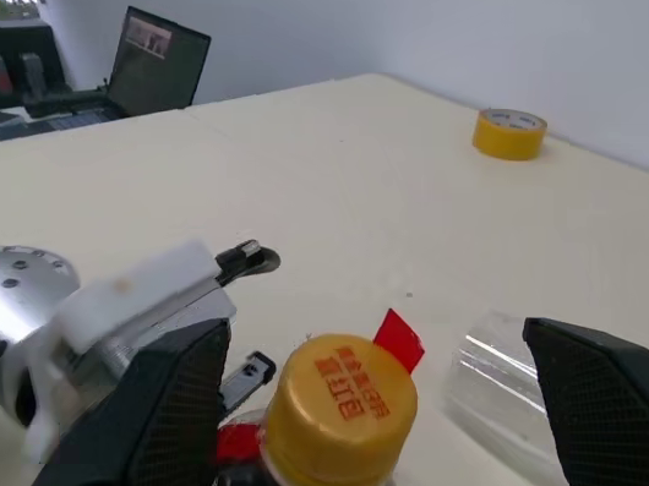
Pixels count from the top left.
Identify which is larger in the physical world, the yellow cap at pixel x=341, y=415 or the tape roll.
the tape roll
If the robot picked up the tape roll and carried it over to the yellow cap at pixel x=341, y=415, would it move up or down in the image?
down
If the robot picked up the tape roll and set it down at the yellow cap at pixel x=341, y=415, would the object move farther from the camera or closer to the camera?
closer
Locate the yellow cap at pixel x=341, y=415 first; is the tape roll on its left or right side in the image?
right
